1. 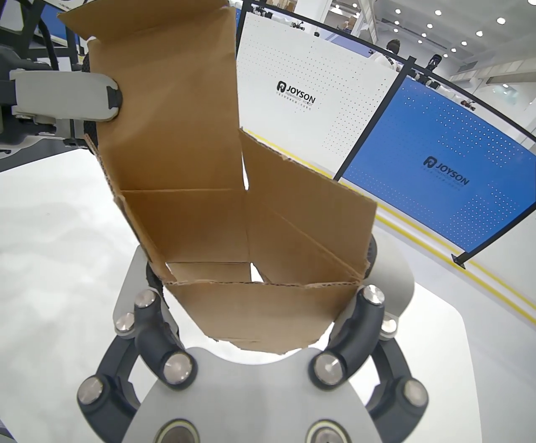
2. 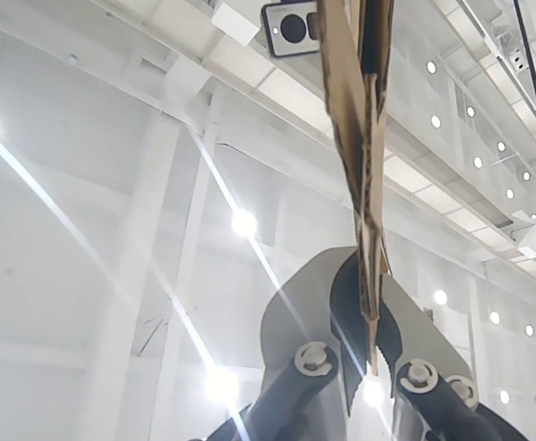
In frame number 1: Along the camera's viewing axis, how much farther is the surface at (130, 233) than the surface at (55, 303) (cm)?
10.6
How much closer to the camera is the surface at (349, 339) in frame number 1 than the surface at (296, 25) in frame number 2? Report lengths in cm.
21.9
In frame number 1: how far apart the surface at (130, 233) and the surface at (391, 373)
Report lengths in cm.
40.9
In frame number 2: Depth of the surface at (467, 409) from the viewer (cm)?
6.6
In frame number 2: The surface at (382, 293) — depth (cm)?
10.9
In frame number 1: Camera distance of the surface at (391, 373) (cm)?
6.9
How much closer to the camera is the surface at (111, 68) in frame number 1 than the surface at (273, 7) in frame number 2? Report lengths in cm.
19.1
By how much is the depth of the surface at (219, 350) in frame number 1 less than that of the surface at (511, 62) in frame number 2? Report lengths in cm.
473.1
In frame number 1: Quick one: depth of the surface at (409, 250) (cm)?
184.7
